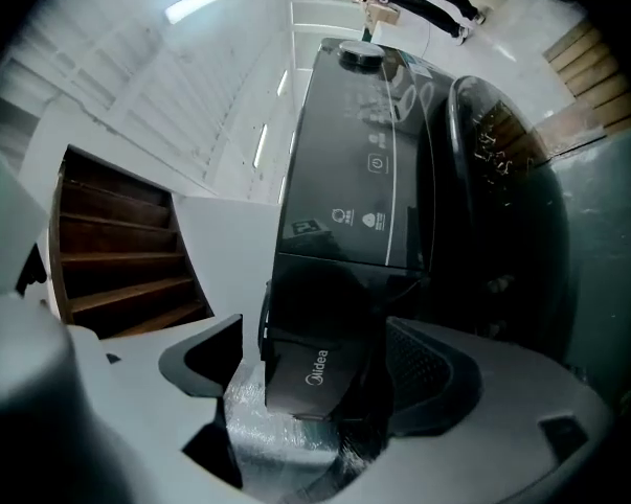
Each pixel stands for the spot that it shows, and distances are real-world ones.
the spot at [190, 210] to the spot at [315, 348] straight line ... 199.1 centimetres
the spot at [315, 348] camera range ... 9.5 centimetres
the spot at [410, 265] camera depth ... 10.1 centimetres
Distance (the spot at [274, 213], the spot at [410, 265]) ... 156.3 centimetres
